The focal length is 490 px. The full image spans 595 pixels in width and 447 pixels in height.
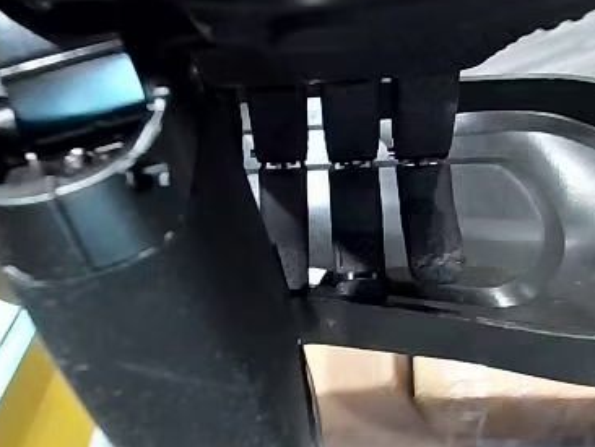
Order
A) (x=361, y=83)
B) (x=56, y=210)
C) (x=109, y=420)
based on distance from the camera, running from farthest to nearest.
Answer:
(x=361, y=83) → (x=109, y=420) → (x=56, y=210)

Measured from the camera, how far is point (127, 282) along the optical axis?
6.1 cm

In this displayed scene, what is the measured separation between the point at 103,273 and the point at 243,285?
20mm

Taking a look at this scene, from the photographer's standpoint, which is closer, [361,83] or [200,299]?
[200,299]

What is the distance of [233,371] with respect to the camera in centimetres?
7.3

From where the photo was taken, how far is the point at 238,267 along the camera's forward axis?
0.231 feet

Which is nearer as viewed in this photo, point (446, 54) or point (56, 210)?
point (56, 210)

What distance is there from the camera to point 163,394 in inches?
2.84

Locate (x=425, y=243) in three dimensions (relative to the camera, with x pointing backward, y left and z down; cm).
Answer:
(-12.8, -3.3, 0.5)

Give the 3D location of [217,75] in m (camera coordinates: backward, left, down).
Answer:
(-0.081, 0.014, -0.025)

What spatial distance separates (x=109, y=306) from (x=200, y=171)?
0.068 feet

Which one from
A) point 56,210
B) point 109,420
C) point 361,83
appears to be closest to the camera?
point 56,210

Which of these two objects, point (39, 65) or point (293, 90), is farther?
point (293, 90)

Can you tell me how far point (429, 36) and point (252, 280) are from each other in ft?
0.140

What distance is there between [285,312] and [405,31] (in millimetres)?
48

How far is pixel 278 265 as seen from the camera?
0.284 ft

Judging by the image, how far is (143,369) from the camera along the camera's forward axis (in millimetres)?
69

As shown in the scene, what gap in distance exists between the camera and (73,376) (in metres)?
0.069

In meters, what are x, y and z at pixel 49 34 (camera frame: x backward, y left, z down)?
(-0.061, 0.031, -0.024)

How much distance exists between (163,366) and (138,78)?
0.128ft

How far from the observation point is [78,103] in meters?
0.059

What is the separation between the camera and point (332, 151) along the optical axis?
123 mm

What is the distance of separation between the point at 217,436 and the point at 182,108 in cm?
5.1
